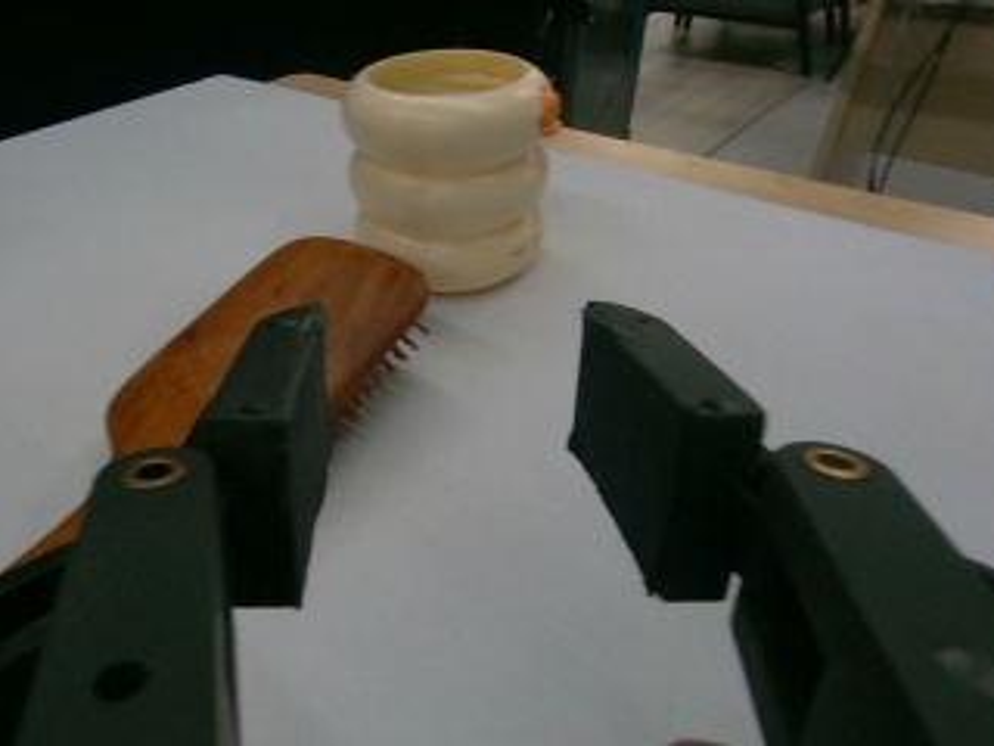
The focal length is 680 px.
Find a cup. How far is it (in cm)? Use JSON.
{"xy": [448, 110], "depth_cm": 29.1}
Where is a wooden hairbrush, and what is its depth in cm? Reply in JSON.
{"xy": [330, 271], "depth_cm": 27.4}
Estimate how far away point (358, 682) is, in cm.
19.4
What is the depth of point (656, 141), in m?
2.34
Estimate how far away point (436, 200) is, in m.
0.32
